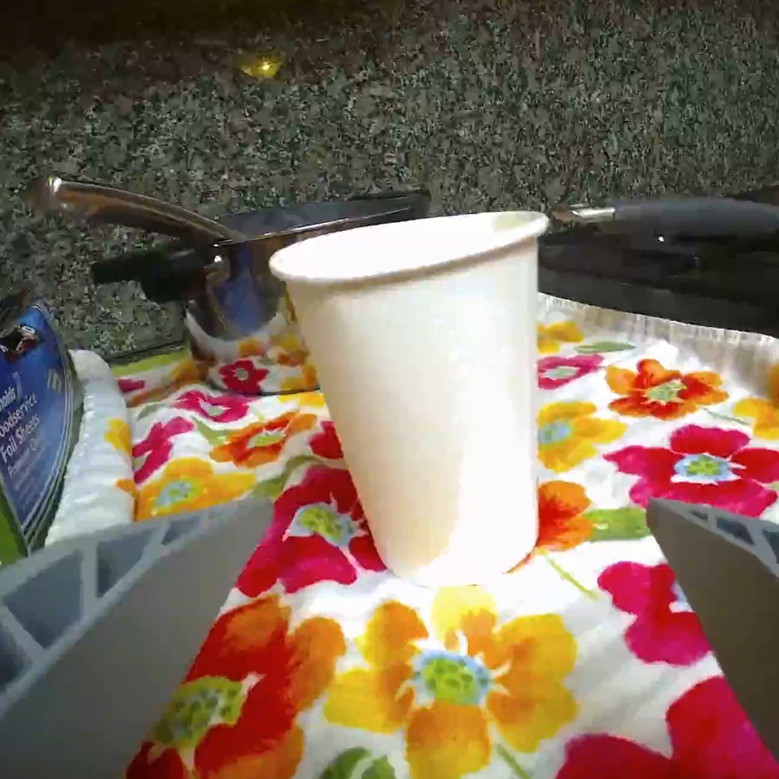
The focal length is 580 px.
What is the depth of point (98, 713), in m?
0.065
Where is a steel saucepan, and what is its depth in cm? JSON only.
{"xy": [247, 345], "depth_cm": 36.9}
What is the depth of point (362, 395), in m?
0.156
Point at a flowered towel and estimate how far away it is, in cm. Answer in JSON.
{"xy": [381, 758], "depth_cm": 12.6}
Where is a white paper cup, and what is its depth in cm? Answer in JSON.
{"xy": [418, 316], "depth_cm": 14.3}
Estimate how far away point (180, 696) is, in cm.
15.0
